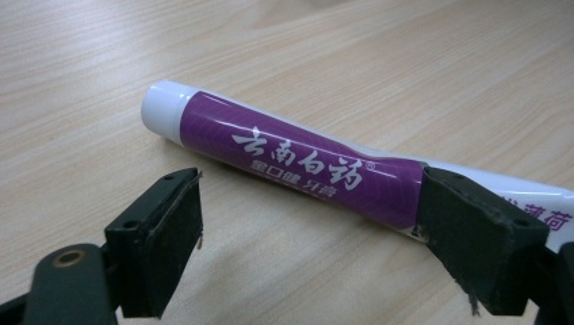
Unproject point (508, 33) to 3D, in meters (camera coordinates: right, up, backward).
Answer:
(0.171, 0.100, -0.225)

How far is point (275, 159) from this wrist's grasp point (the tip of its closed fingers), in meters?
0.019

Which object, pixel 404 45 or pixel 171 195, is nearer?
pixel 171 195

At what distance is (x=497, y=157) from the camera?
0.156 m

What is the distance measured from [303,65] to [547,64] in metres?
0.173

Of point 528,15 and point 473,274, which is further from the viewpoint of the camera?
point 528,15

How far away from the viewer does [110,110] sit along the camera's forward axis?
0.163 metres

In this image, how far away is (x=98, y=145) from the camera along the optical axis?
0.489ft

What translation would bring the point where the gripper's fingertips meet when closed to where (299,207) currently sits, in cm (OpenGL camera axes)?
(-0.4, -1.3, -2.3)

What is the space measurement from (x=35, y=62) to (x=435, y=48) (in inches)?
10.44

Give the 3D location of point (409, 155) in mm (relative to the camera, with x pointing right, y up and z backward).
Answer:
(64, 4, -155)

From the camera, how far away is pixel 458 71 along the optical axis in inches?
7.73

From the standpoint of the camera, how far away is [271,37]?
0.208 m

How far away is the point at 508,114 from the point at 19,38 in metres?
0.316

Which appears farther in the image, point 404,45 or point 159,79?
point 404,45

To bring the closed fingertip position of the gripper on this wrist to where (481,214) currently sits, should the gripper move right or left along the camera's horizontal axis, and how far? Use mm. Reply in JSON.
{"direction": "right", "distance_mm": 35}

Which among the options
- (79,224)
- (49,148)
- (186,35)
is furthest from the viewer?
(186,35)

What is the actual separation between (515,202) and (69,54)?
25.1cm

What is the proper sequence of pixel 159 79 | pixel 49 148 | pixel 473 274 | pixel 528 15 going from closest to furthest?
pixel 473 274, pixel 49 148, pixel 159 79, pixel 528 15

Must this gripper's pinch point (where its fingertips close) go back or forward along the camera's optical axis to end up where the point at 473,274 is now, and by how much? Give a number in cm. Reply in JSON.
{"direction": "back", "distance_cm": 4.4}

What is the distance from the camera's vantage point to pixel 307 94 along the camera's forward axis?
0.177 m

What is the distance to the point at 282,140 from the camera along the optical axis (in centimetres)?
12.0

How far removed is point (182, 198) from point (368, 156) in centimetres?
7.5

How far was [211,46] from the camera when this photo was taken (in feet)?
0.652

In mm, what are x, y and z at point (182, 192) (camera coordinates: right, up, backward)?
(-29, -8, -80)

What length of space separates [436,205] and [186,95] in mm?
109

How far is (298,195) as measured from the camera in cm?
14.0
